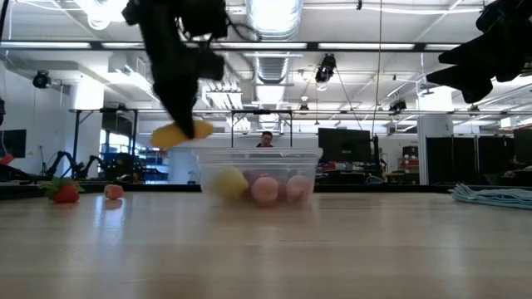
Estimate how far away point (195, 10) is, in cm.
40.9
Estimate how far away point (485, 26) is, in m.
0.409
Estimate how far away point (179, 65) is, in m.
0.341
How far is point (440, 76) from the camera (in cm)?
41.7
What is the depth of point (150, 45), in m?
0.399
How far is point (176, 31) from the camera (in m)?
0.416
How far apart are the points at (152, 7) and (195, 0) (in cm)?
6.4
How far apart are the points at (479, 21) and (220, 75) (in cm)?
41.1
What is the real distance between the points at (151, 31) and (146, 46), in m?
0.023
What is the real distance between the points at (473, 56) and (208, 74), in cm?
37.9
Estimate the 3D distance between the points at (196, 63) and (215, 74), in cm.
10.1
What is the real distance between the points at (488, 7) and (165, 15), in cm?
47.0
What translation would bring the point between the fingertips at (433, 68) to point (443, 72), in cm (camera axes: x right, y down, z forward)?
2.8, 0.0, 2.0
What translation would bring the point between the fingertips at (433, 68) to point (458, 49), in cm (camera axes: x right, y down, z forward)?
1.2, -1.5, -3.4
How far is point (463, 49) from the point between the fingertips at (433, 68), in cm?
4.3
